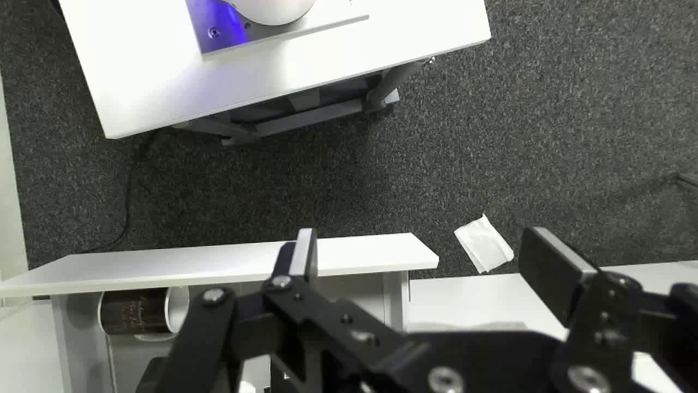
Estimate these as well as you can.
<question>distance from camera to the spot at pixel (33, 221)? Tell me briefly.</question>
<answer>Maybe 4.3 ft.</answer>
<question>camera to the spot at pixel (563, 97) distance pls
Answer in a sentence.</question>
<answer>Its depth is about 4.4 ft.</answer>
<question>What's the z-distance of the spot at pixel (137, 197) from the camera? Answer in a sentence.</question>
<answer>I'd say 4.4 ft.</answer>
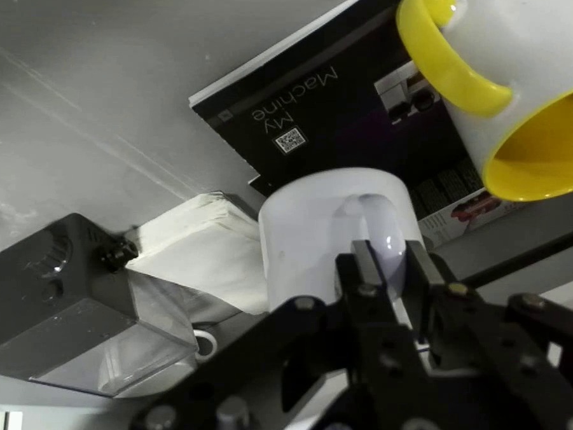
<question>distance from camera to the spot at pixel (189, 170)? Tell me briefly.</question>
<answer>Maybe 1.0 ft.</answer>
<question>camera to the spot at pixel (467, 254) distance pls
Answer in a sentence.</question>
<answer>Its depth is about 1.3 ft.</answer>
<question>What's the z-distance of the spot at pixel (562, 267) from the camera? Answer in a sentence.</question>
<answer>I'd say 1.2 ft.</answer>
